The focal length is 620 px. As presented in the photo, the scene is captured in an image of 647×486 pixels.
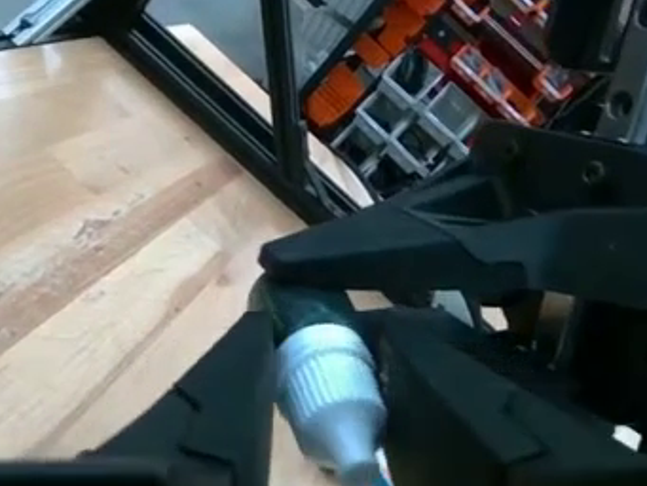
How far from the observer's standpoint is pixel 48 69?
453mm

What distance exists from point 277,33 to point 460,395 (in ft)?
1.564

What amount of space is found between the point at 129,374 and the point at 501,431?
0.280m

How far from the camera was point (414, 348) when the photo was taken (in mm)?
91

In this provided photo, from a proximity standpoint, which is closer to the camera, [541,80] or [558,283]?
[558,283]

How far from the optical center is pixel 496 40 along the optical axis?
213.7 centimetres

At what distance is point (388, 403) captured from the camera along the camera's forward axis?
9.6 centimetres

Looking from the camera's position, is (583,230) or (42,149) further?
(42,149)

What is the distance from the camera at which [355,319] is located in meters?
0.112

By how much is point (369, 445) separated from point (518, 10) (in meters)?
2.234

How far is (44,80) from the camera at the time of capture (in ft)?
1.438

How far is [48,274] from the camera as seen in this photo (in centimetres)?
32.2

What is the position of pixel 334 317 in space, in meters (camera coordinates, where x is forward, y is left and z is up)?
(0.110, -0.002, -0.013)

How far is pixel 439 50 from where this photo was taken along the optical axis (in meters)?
2.233

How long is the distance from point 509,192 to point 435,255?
42 millimetres

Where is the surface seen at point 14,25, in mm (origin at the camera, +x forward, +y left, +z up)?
(449, 238, 168)

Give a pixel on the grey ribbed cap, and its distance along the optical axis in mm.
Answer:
[319,369], 97 mm

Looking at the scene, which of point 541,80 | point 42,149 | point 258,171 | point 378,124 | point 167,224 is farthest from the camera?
point 378,124
